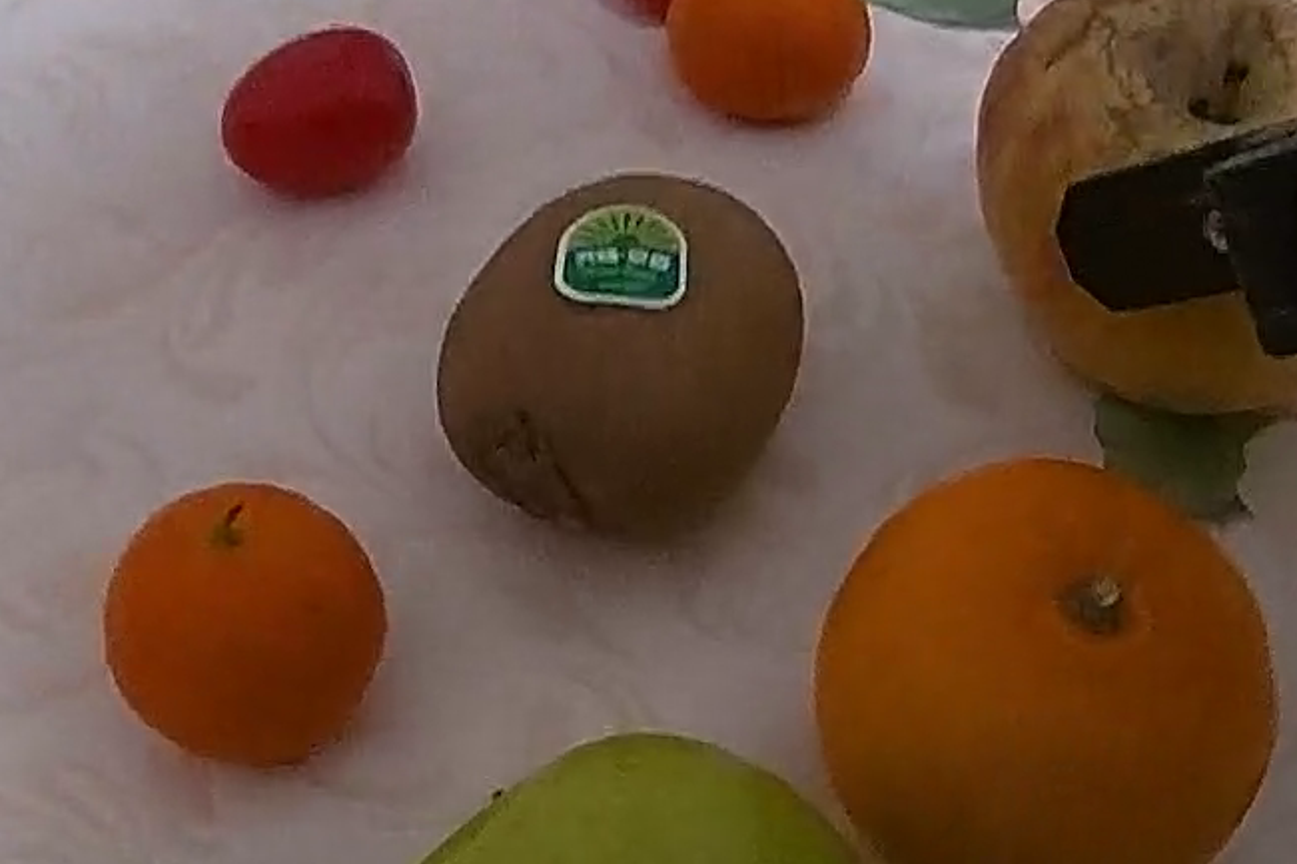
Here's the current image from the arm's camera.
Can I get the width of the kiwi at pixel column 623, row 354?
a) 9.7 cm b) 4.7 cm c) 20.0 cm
b
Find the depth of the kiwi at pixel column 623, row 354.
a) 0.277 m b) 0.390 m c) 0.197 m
c
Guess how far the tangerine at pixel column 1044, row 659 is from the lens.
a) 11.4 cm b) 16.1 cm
b
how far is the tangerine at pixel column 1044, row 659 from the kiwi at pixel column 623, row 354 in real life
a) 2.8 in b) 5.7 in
a
